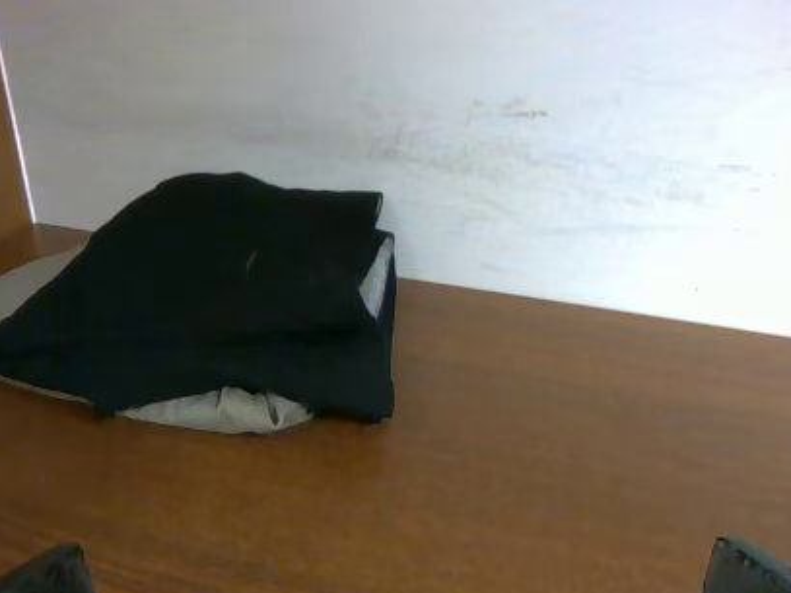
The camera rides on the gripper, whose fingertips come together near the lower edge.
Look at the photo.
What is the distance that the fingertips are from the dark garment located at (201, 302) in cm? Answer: About 39.0 cm straight-line.
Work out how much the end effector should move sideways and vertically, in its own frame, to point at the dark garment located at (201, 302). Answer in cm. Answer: Move the gripper 14.6 cm to the left and 9.5 cm down.
